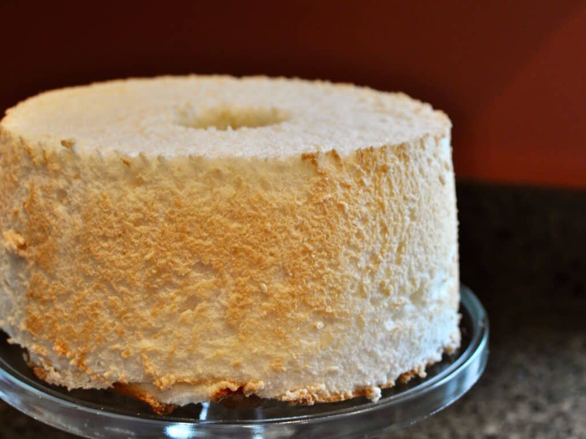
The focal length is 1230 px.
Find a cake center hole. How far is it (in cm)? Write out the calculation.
Position in the image: (230, 118)
Edge pixels: (178, 119), (286, 116)
Span in pixels = √((286 − 178)² + (119 − 116)²) = 108 px
Actual span ≈ 5.8 cm
Distance from the camera = focal length × actual span / span in pixels = 1230 × 5.8 / 108 = 66.1 cm
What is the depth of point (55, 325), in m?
0.56
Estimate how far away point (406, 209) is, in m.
0.57
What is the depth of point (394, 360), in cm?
57.2
